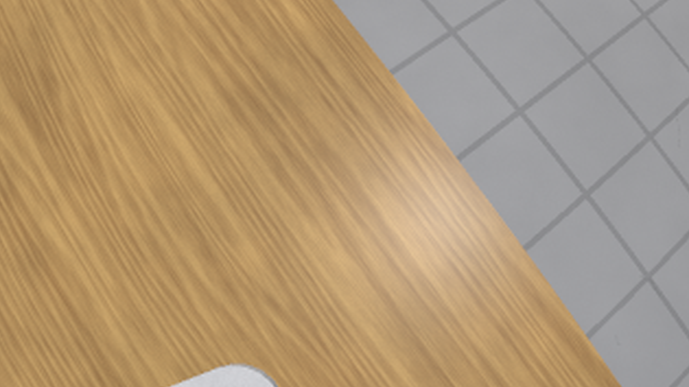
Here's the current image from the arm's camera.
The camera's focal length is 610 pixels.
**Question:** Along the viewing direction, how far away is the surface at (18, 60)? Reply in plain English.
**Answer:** Judging by eye, the surface at (18, 60) is 0.200 metres from the camera.

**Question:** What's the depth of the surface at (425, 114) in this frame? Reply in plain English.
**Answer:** From the lens, the surface at (425, 114) is about 0.203 metres away.

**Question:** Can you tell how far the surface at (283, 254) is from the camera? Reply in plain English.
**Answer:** The range from the camera to the surface at (283, 254) is 0.190 metres.

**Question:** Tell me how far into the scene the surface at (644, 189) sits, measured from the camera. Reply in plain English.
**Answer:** The camera sees the surface at (644, 189) at a depth of 0.201 metres.

